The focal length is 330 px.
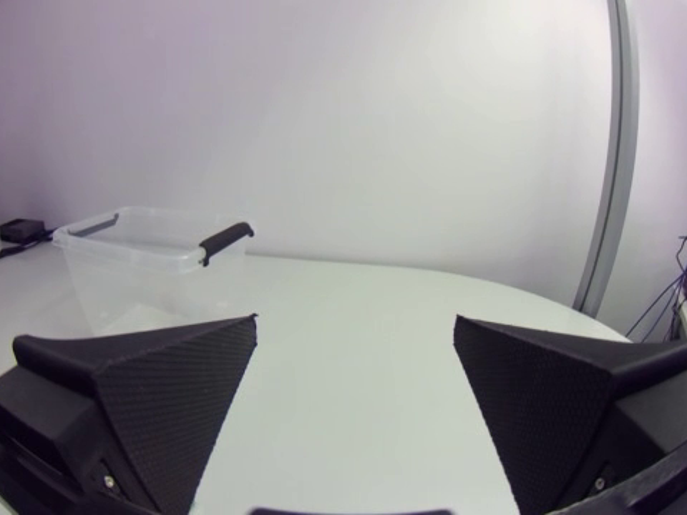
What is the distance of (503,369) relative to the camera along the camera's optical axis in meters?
0.073

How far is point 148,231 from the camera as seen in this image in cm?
49.1

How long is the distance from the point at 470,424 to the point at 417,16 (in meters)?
0.813

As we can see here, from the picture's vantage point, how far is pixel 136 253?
29.5 cm

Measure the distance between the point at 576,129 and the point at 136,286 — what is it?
1.006 meters

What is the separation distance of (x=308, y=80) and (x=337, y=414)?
2.222ft

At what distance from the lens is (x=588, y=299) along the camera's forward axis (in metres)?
0.580

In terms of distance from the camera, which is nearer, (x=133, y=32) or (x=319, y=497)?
(x=319, y=497)

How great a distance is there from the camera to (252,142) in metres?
0.730

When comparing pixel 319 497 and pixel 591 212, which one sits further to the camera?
pixel 591 212

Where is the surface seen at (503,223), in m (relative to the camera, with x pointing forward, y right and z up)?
(0.772, 0.414, 0.084)

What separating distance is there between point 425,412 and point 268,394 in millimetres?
192

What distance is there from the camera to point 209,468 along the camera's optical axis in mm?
252

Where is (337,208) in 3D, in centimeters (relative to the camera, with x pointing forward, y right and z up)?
(78.0, -1.6, 11.9)

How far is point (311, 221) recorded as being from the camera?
79.4 cm

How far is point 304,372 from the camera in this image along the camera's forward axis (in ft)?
1.366

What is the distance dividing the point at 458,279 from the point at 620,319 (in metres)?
0.741

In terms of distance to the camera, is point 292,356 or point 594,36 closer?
point 292,356

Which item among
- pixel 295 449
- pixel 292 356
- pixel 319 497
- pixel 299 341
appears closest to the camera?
pixel 319 497

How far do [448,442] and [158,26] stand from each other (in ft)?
3.552

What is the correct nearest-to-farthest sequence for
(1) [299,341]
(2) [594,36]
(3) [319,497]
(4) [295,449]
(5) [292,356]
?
1. (3) [319,497]
2. (4) [295,449]
3. (5) [292,356]
4. (1) [299,341]
5. (2) [594,36]

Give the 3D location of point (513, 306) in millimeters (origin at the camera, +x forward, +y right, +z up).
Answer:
(614, 354, -108)

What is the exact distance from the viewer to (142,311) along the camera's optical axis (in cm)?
34.6
